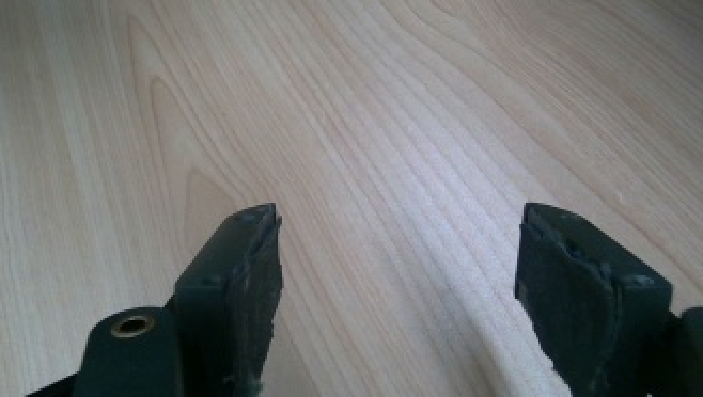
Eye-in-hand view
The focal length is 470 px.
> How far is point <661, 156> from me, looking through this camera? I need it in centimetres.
15.8
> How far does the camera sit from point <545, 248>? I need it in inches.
3.4
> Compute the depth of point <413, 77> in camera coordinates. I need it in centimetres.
19.3
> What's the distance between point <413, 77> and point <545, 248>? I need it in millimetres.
122
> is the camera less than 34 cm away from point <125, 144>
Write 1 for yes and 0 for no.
1
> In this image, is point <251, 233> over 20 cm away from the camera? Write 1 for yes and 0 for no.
0
